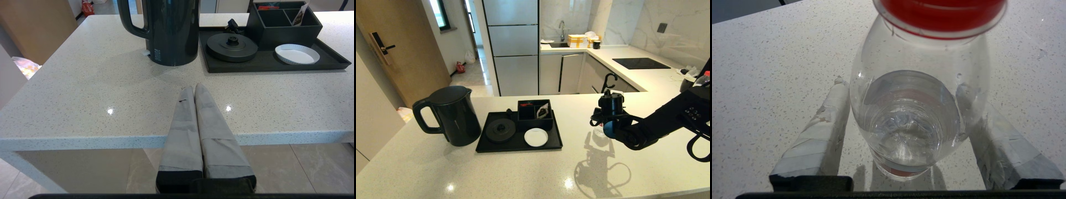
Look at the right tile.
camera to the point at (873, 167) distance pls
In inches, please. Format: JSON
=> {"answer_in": 8.2}
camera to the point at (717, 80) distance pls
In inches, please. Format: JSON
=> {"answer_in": 10.3}
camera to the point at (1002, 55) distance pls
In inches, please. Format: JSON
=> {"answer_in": 11.4}
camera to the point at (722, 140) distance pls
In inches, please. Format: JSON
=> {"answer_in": 8.7}
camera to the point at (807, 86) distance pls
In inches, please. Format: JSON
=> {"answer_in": 10.2}
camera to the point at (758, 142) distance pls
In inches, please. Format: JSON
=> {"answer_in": 8.7}
